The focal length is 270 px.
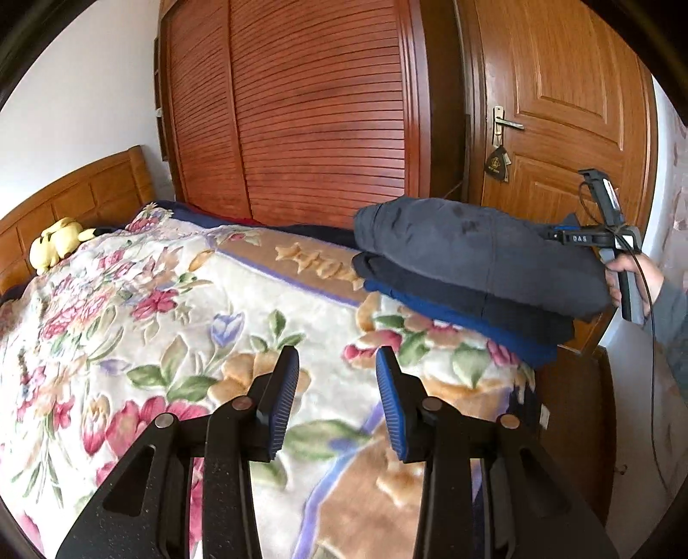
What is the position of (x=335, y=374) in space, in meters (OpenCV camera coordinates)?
(-0.003, 0.125, 0.382)

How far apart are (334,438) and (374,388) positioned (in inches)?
3.73

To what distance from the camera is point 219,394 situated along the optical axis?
35.3 centimetres

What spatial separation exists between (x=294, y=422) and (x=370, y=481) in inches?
4.97

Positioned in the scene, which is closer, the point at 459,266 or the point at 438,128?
the point at 459,266

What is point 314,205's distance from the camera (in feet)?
2.59

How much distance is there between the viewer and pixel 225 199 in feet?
3.47

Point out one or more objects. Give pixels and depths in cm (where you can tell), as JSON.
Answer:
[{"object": "grey-blue garment", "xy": [473, 254], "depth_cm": 33.0}, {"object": "louvred wooden wardrobe", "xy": [293, 112], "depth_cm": 65.0}, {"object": "floral blanket", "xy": [151, 310], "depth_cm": 53.5}, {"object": "yellow plush toy", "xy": [58, 243]}, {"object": "closed door", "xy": [559, 99]}, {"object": "wooden headboard", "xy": [73, 198]}]

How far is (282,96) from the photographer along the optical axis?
63.5 cm

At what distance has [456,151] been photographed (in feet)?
2.37

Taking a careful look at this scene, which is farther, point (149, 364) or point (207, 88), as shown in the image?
point (207, 88)

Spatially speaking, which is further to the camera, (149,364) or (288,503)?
(149,364)

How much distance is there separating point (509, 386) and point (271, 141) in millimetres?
890

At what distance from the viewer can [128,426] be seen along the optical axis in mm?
286

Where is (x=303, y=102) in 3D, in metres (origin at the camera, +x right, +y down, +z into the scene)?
(-0.095, -0.528, 0.614)

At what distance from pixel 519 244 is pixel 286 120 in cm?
71.3

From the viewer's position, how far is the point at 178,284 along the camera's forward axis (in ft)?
2.01

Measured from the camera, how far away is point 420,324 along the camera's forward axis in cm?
41.3
